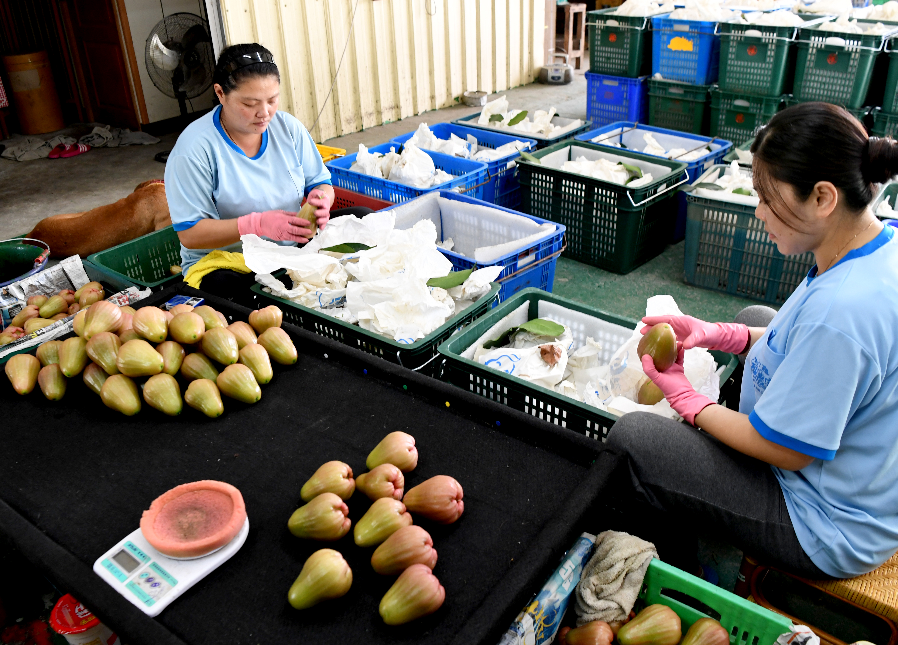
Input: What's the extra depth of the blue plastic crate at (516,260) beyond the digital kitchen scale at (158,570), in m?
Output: 0.86 m
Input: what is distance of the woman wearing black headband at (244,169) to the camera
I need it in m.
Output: 2.14 m
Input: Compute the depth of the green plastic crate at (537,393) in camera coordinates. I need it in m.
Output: 1.61 m
